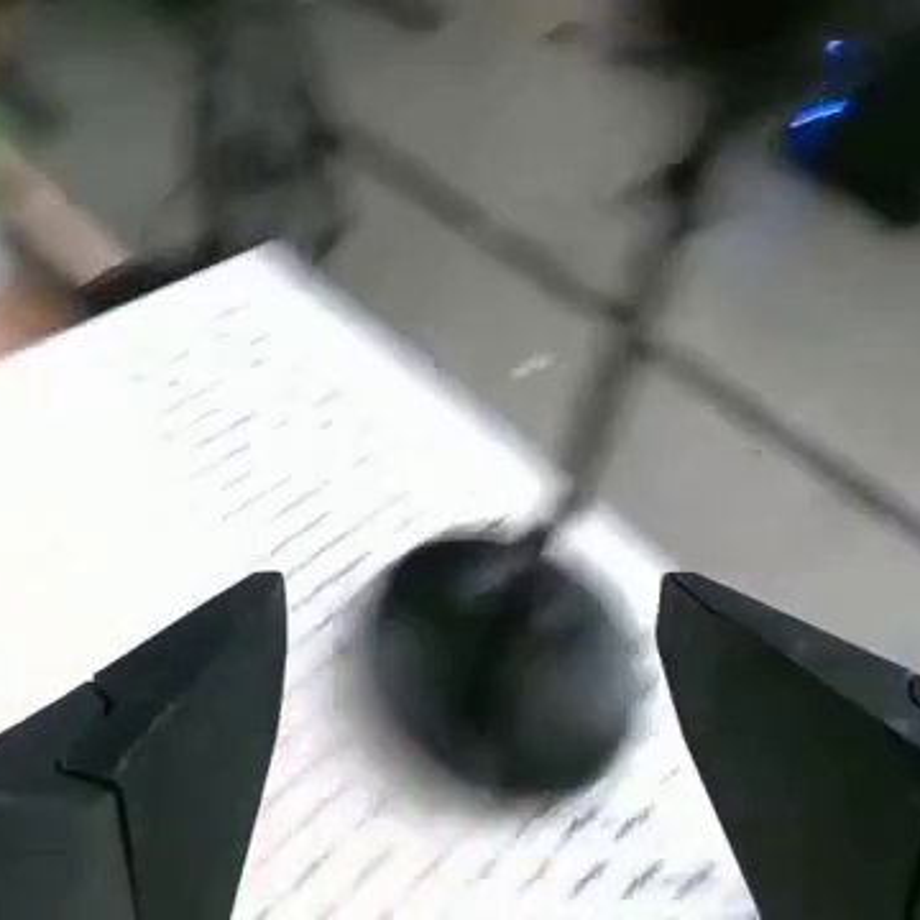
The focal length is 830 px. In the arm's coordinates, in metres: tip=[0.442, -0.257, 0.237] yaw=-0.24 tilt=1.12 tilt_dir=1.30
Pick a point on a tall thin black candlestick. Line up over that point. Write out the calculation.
Tall thin black candlestick: pixel (509, 670)
Going straight down, the gripper lands at: (429, 842)
Error right in the picture: about 0.018 m
Error up in the picture: about 0.034 m
Picture right, in the arm's axes = (cos(yaw), sin(yaw)) = (cos(-0.24), sin(-0.24)) = (0.971, -0.238)
Picture up, in the arm's axes = (-sin(yaw), cos(yaw)) = (0.238, 0.971)
Move = error right * picture right + error up * picture up = 0.018 * (0.971, -0.238) + 0.034 * (0.238, 0.971) = (0.026, 0.029) m
Target = tip + move = (0.442, -0.257) + (0.026, 0.029) = (0.468, -0.228) m
Distance to move = sqrt(0.026^2 + 0.029^2) = 0.039 m
Already lined up (within 0.02 m)? 0.039 >= 0.02, so no
